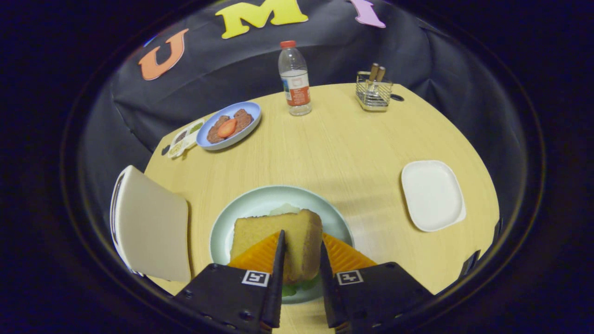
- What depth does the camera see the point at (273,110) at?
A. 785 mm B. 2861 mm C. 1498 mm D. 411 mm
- D.
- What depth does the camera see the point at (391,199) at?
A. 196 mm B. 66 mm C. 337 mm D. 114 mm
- A.
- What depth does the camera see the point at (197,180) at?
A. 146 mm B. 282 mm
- B.
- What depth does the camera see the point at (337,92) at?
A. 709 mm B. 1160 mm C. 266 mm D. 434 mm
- D.
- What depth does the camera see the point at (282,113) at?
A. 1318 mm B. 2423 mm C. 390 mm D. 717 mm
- C.
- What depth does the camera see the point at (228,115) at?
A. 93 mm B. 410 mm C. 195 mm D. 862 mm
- B.
